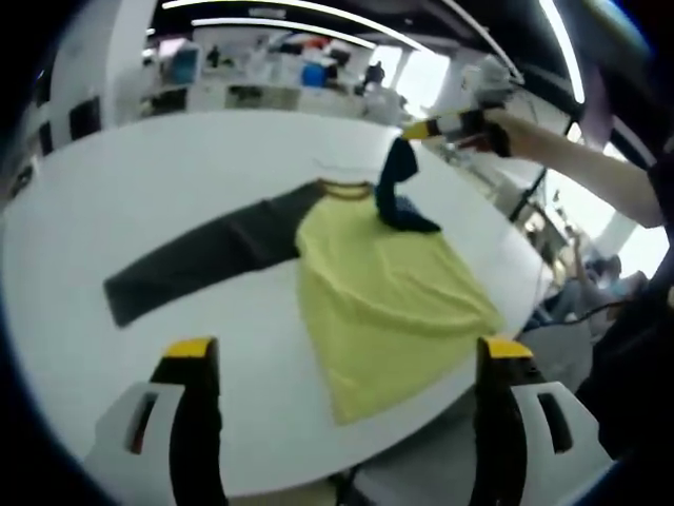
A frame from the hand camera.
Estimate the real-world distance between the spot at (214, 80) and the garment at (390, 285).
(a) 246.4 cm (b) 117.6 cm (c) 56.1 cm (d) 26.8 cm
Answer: (a) 246.4 cm
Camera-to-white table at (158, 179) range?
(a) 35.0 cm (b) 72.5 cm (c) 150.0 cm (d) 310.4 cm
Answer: (a) 35.0 cm
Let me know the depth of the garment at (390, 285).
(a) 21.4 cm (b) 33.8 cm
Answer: (b) 33.8 cm
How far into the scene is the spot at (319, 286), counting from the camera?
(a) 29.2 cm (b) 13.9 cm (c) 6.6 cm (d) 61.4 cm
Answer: (a) 29.2 cm
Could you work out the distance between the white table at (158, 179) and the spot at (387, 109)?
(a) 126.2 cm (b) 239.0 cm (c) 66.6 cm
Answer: (b) 239.0 cm
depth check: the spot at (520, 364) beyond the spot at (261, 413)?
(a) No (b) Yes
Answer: (a) No
